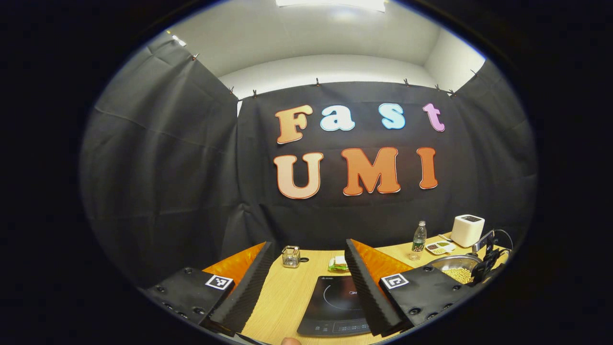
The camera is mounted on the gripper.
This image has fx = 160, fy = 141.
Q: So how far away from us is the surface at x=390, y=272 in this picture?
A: 7.2 centimeters
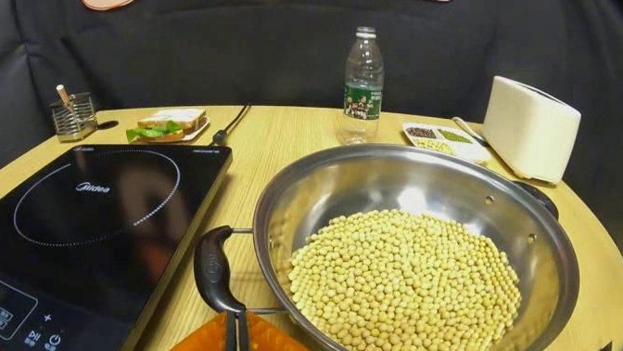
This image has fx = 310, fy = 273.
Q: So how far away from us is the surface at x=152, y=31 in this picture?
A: 65.6 centimeters
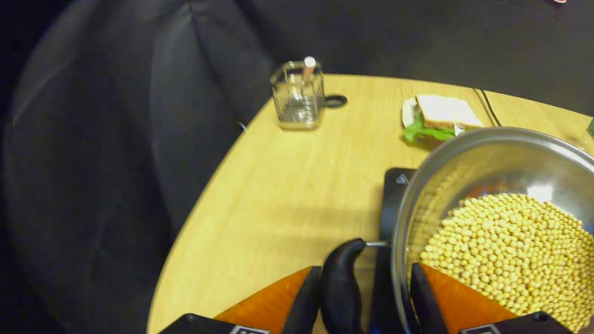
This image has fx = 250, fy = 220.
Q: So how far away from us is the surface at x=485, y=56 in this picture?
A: 44.1 centimeters
